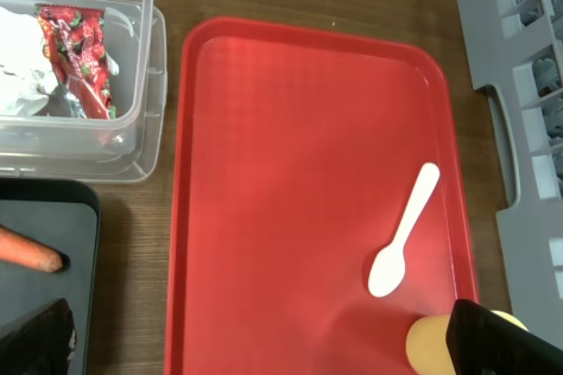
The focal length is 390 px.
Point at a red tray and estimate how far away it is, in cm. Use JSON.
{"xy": [317, 122], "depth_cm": 40.5}
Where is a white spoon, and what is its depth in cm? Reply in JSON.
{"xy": [388, 266], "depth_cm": 37.5}
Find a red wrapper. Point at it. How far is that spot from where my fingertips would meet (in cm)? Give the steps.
Where the fingertips would meet: at (260, 319), depth ≈ 9.5 cm
Red wrapper: at (71, 25), depth ≈ 33.2 cm
Ahead = object depth - fingertip depth = 33.2 - 9.5 = 23.7 cm
Right of the fingertips ≈ -16.6 cm
Down from the fingertips ≈ -17.0 cm
Straight-line distance = √(ahead² + right² + down²) = √(23.7² + (-16.6)² + (-17.0)²) = 33.6 cm
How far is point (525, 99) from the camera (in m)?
0.40
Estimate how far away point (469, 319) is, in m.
0.09
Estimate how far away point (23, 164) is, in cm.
32.6
